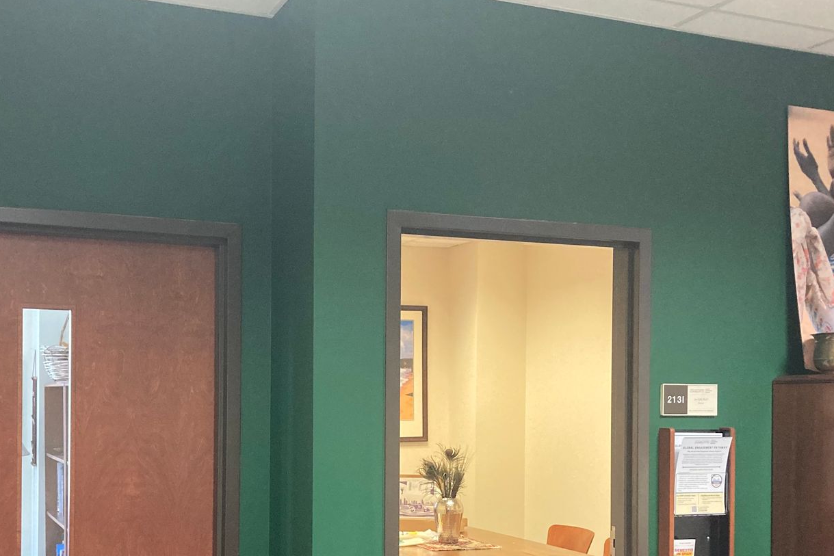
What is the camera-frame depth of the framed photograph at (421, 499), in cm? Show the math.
Edges: (419, 476), (419, 518)
Physical size parallel to the image plane ≈ 26.9 cm
Size in the image = 518 − 476 = 42 px
Focal length ≈ 1000 px
Depth = focal length × physical size ÷ size in the image = 1000 × 26.9 ÷ 42 = 640.5 cm
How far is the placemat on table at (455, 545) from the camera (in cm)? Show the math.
Edges: (421, 546), (499, 546)
Physical size parallel to the image plane ≈ 40.2 cm
Size in the image = 499 − 421 = 78 px
Depth = focal length × physical size ÷ size in the image = 1000 × 40.2 ÷ 78 = 515.4 cm
